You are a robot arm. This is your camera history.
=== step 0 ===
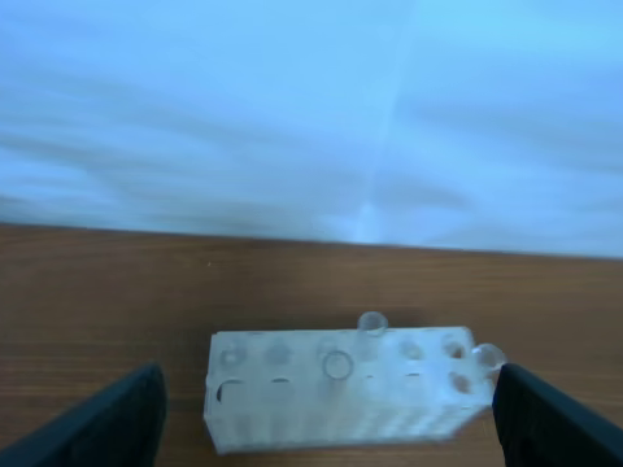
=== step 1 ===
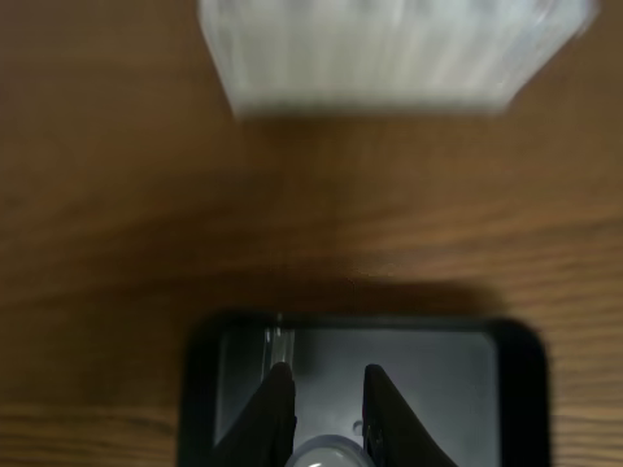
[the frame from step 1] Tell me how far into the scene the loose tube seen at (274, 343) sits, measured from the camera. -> roughly 25.4 centimeters
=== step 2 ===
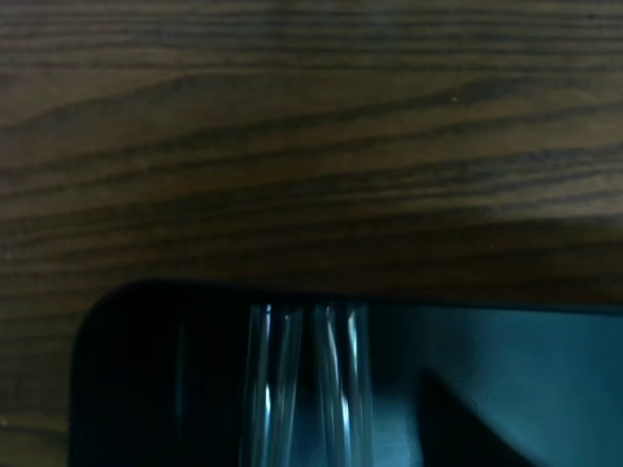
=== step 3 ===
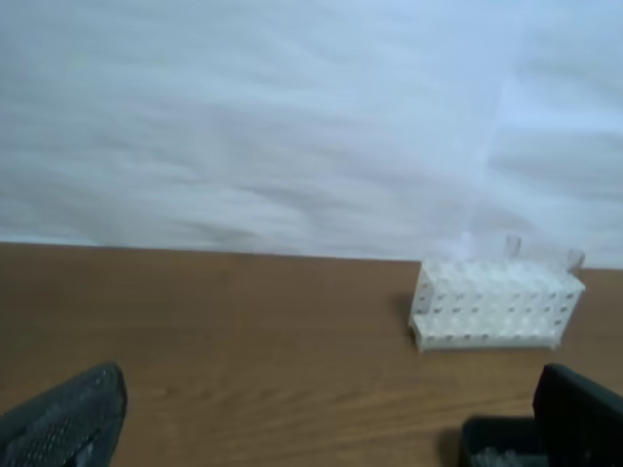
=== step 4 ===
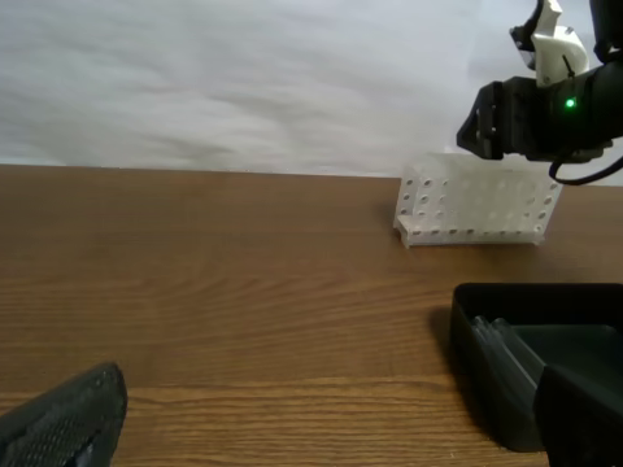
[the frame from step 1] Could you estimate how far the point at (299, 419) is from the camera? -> roughly 24.6 centimeters
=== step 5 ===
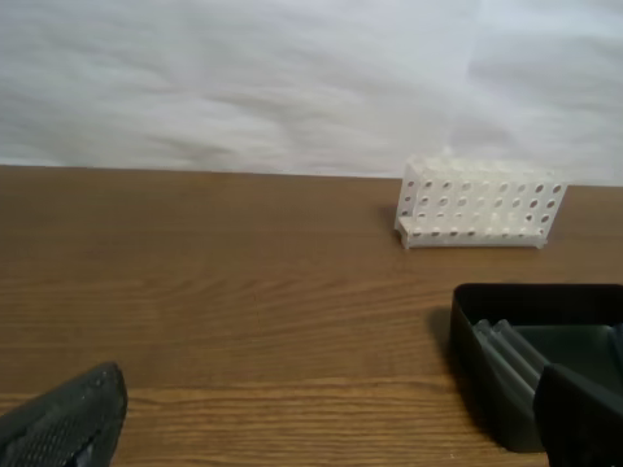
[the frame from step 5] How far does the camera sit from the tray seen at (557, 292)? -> roughly 35.8 centimeters
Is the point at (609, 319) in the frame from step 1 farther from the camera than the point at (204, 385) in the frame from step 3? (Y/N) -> N
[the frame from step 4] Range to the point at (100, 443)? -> roughly 9.0 centimeters
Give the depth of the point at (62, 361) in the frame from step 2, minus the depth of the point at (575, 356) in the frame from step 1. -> -10.3 centimeters
